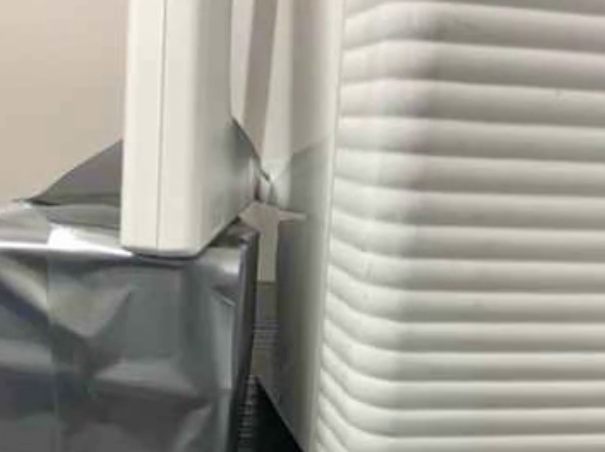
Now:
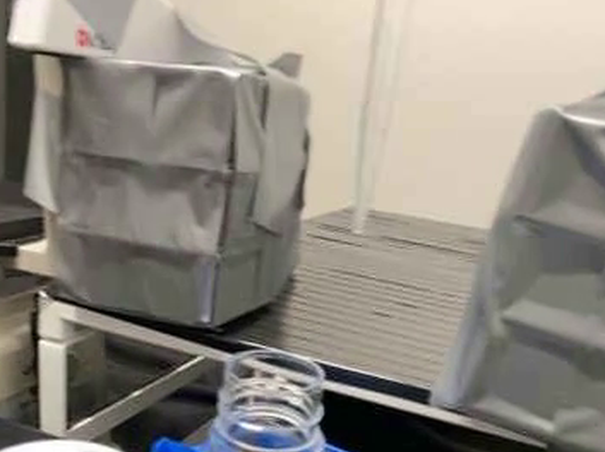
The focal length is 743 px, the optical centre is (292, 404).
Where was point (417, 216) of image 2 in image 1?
hidden
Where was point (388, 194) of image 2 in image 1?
hidden
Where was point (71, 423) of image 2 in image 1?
out of view
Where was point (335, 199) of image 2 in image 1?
out of view
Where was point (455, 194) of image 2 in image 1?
hidden
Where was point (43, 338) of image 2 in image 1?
out of view
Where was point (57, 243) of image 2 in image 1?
out of view
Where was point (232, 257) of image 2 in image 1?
out of view
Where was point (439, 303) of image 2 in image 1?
hidden
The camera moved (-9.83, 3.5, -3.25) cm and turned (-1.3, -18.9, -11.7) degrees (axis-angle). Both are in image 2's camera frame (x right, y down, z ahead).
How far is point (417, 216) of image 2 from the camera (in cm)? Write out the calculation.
Match in image 1: hidden, so can't triangulate
Depth by eye ≈ 83.8 cm
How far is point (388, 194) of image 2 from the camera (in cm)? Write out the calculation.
Match in image 1: hidden, so can't triangulate
Depth by eye ≈ 85.2 cm
